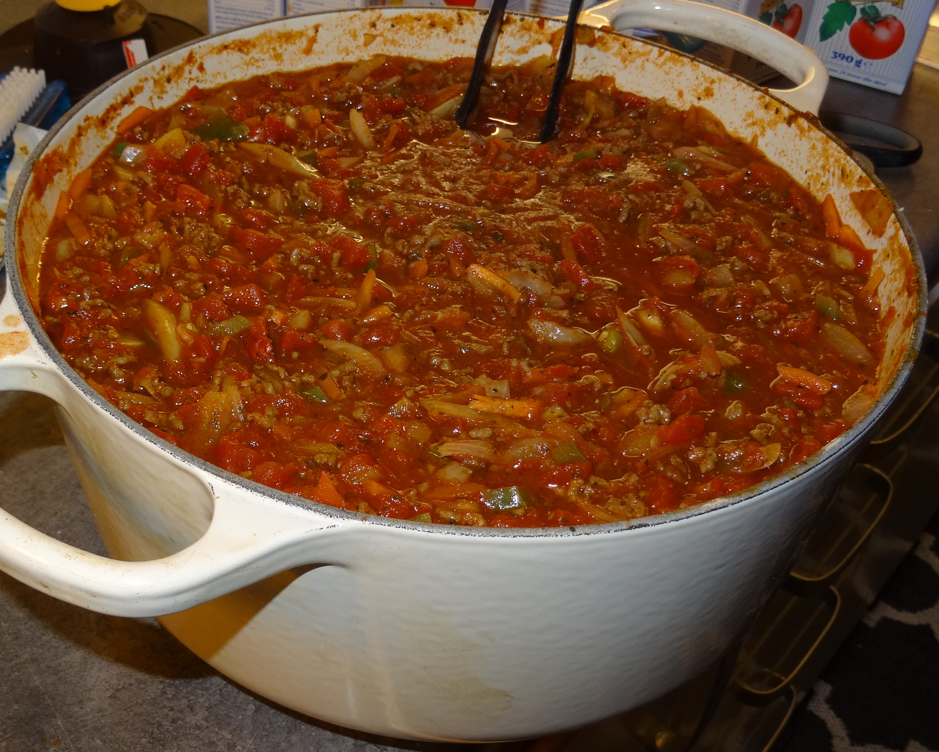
Lengthwise, the carrot piece at <507, 407> comes in at around 2.3 cm.
Measured end to end, the sliced onion piece at <279, 159> is approximately 3.5 cm.
The straight-line distance between the sliced onion piece at <279, 159> and the carrot piece at <507, 407> is 16.6 cm.
For the sliced onion piece at <279, 159> versus the carrot piece at <507, 407>, the deeper object is the sliced onion piece.
Looking through the camera, the tomato sauce stew at <462, 293> is about 47.0 cm away.
